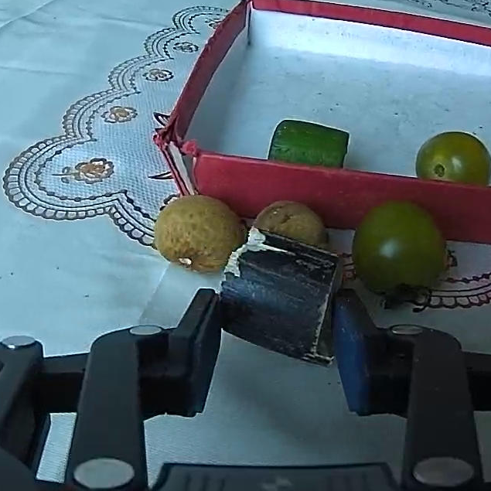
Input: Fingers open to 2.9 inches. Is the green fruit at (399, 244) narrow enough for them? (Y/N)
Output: Y
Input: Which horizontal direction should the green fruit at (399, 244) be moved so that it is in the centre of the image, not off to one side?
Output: left
